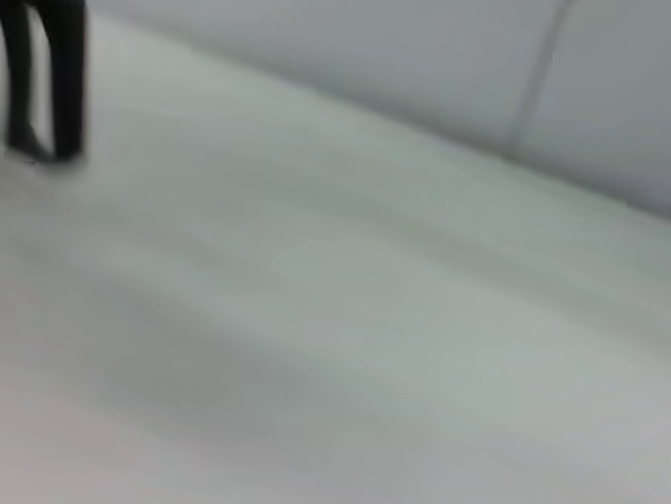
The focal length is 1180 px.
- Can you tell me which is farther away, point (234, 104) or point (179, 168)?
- Between point (234, 104) and point (179, 168), the greater distance from the camera belongs to point (234, 104).
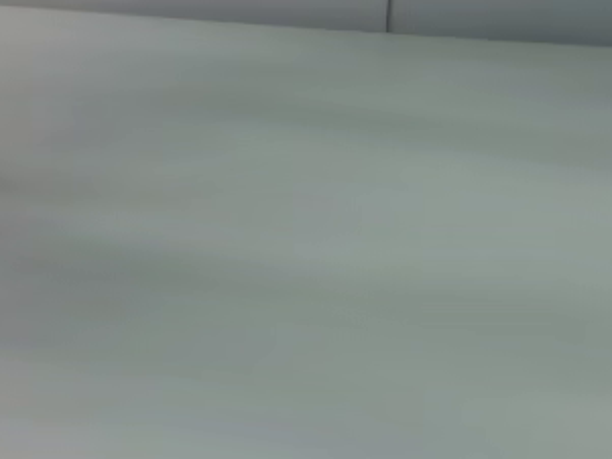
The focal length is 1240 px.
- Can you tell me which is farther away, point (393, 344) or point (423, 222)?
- Between point (393, 344) and point (423, 222), the greater distance from the camera belongs to point (423, 222).
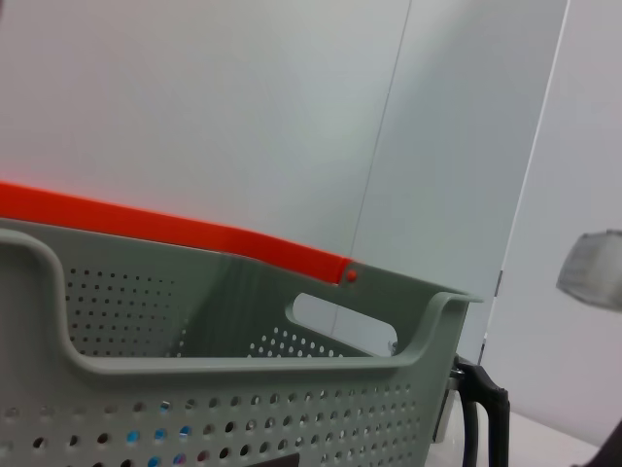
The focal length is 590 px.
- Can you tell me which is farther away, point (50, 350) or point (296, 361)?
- Between point (50, 350) and point (296, 361), the greater distance from the camera belongs to point (296, 361).
